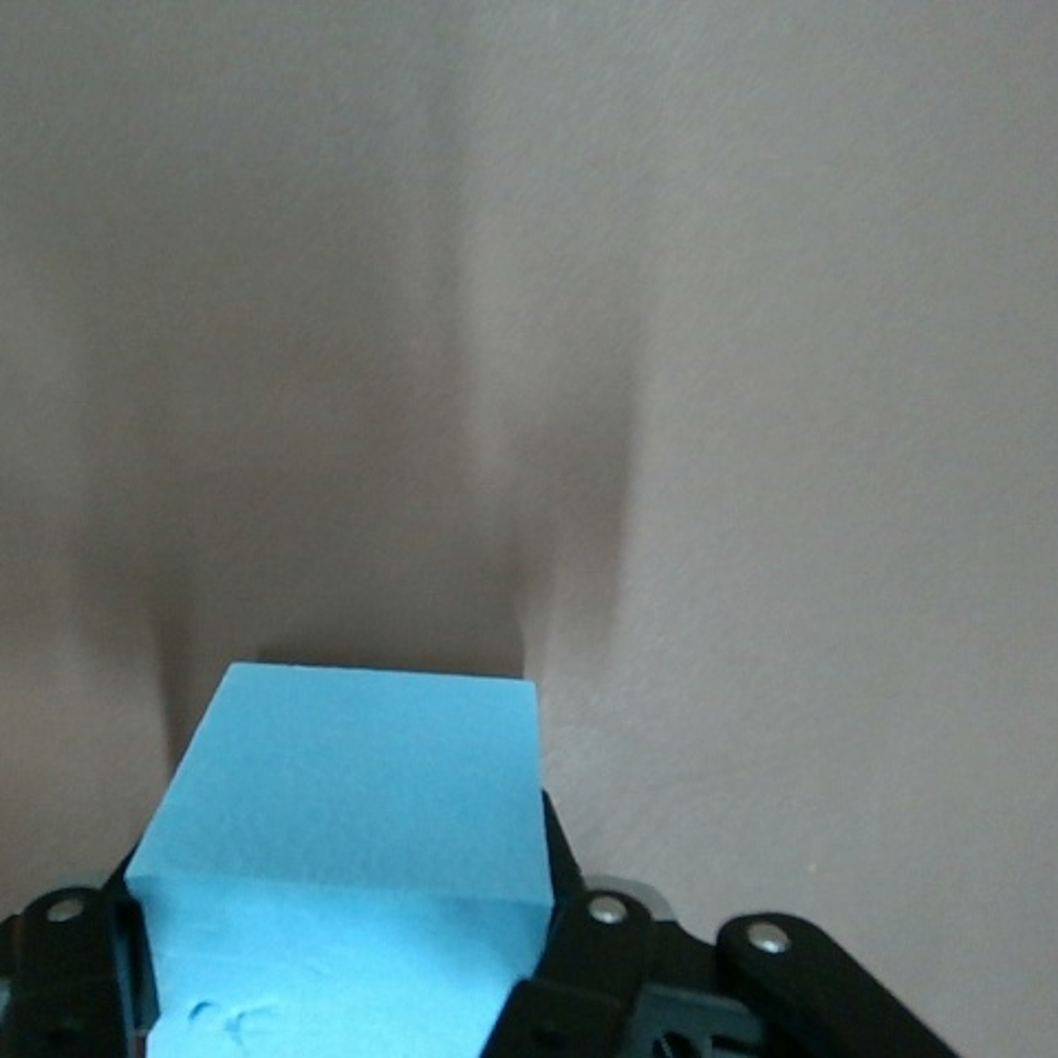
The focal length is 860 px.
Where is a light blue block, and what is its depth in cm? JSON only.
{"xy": [342, 865], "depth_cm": 11.5}
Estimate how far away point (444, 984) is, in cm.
11.5
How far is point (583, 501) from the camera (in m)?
0.163
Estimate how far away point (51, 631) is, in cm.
17.2
